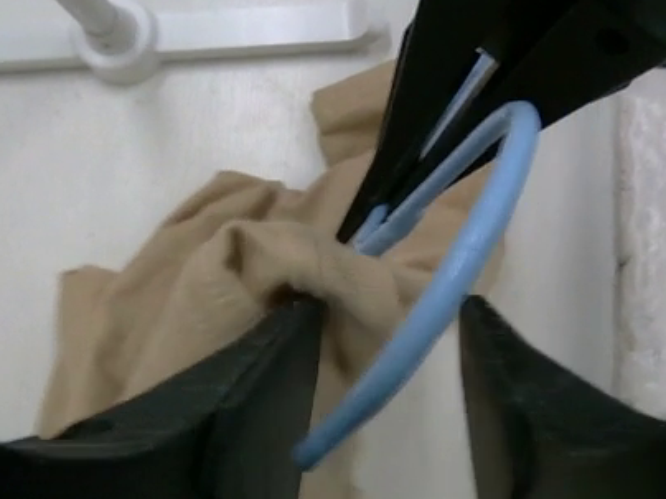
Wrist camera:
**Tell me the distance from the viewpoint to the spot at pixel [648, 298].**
0.428 m.

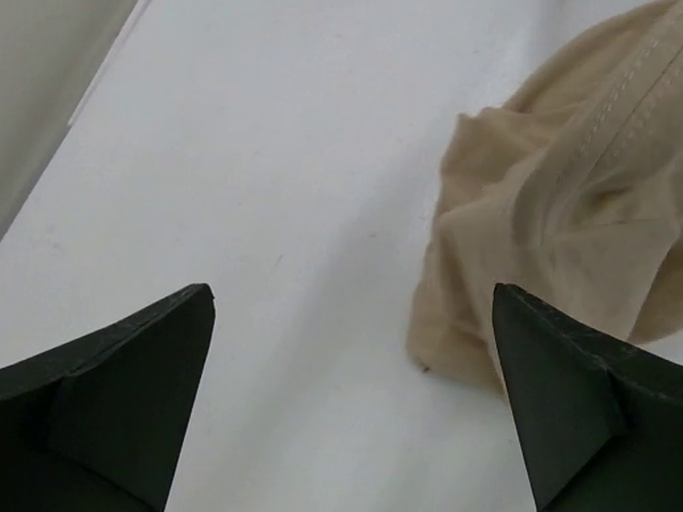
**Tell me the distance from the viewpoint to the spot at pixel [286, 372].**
0.419 m.

